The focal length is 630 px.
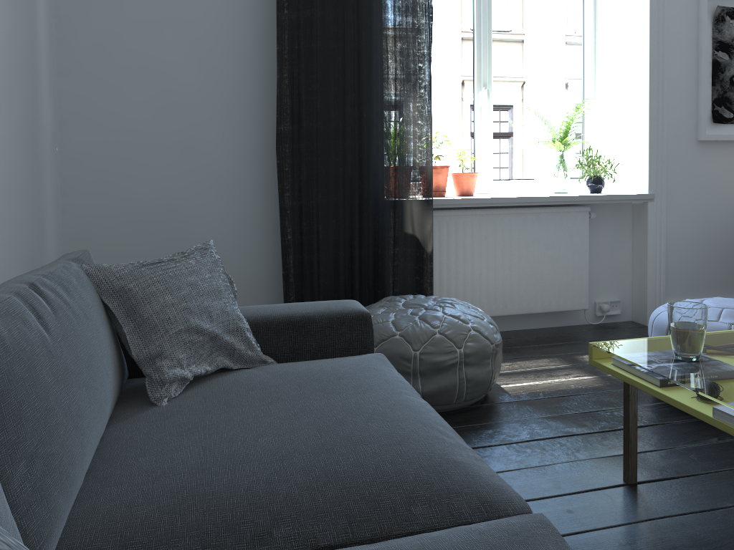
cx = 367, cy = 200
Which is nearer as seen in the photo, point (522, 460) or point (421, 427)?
point (421, 427)

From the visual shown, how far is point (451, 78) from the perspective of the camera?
12.6 ft

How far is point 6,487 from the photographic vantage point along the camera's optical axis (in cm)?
83

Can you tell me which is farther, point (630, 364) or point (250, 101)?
point (250, 101)

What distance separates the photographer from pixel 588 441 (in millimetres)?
2116

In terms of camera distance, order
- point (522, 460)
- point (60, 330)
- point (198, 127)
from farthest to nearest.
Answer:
point (198, 127), point (522, 460), point (60, 330)

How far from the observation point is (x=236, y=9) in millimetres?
3055

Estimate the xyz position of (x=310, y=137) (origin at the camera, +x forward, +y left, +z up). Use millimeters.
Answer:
(2987, 266, 297)

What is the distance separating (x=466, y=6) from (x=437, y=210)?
4.37 feet

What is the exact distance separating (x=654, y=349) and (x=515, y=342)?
195 inches

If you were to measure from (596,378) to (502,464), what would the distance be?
0.98 metres

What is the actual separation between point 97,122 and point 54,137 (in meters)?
0.19

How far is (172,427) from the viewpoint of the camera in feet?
4.36

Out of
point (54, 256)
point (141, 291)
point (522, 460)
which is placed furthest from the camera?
point (54, 256)

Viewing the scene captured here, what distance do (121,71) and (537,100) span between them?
8.08 ft

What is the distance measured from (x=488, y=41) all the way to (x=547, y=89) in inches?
19.5

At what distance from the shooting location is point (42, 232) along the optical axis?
261 cm

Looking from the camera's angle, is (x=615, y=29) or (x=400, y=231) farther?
(x=615, y=29)

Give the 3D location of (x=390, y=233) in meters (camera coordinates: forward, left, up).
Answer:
(3.11, -0.11, -0.17)

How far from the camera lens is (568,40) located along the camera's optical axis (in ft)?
13.2

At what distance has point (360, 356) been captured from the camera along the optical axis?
1.86 m

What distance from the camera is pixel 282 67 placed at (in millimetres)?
2989

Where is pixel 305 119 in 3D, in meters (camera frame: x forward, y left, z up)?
(2.99, 0.29, 0.38)
